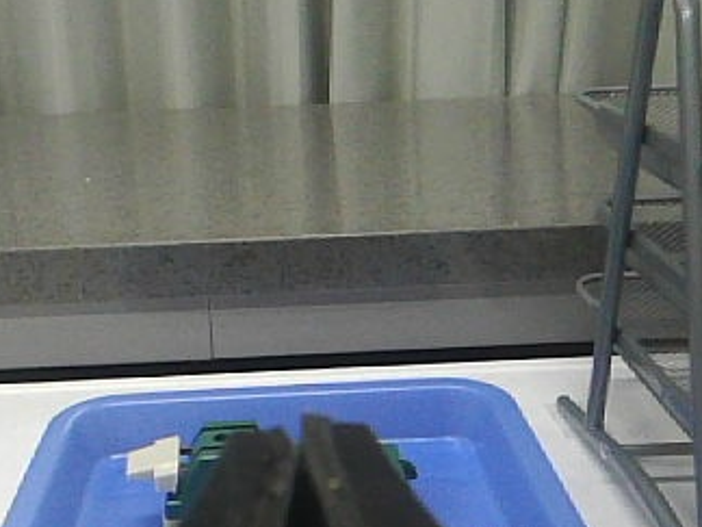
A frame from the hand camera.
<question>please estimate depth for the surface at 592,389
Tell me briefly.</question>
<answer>Roughly 60.2 cm.</answer>
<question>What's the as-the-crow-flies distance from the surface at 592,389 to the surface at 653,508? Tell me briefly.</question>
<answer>Roughly 10.1 cm in a straight line.</answer>
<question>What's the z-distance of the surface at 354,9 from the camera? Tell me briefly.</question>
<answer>Maybe 125.5 cm.</answer>
